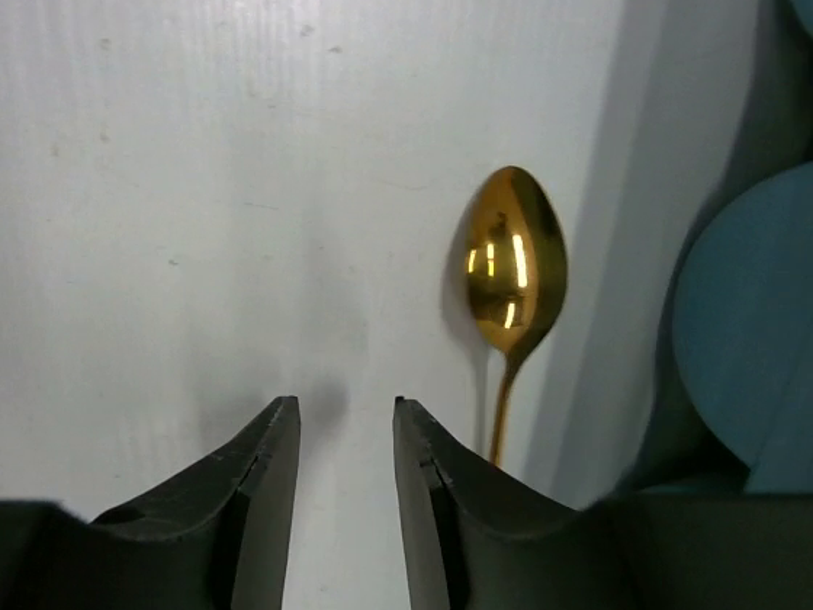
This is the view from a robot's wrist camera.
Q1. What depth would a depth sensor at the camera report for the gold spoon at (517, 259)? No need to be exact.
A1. The gold spoon has a depth from the camera of 162mm.

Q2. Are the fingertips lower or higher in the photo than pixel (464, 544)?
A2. In the photo, the fingertips appear higher than pixel (464, 544).

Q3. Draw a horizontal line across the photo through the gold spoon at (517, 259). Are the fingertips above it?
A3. No.

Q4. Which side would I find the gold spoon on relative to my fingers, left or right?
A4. With respect to the fingers, the gold spoon is located on the right.

